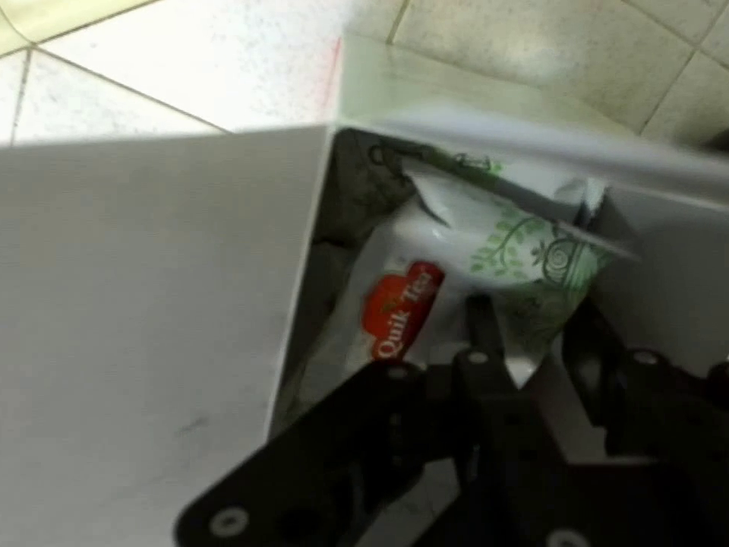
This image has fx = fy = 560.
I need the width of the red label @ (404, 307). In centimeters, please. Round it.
It measures about 2 cm.
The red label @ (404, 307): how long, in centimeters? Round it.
Around 3 cm long.
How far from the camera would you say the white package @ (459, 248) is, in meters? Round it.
Looks like 0.15 m.
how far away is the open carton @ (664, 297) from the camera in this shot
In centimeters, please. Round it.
That's 16 cm.
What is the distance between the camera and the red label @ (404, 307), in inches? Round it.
The depth is 6 in.
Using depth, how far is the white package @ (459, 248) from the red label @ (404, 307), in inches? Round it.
I get 1 in.
